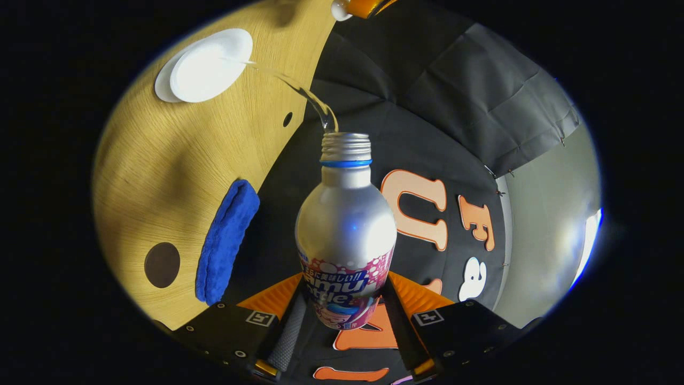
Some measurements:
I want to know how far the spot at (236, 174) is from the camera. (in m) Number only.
0.354

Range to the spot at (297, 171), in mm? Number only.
531

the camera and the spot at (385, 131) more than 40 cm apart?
yep

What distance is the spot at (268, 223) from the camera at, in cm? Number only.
44.0

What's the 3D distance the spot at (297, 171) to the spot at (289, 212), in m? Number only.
0.155

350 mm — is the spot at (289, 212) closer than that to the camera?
nope

